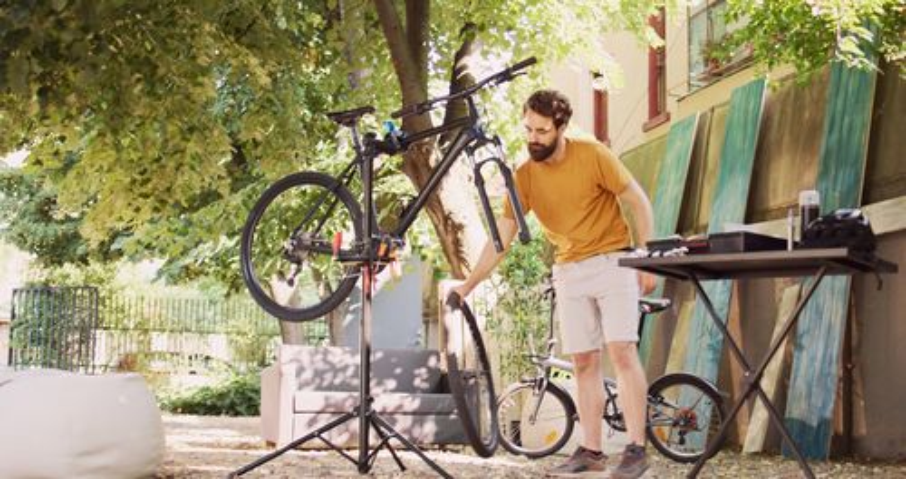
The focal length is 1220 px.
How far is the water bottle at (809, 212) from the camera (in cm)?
434.8
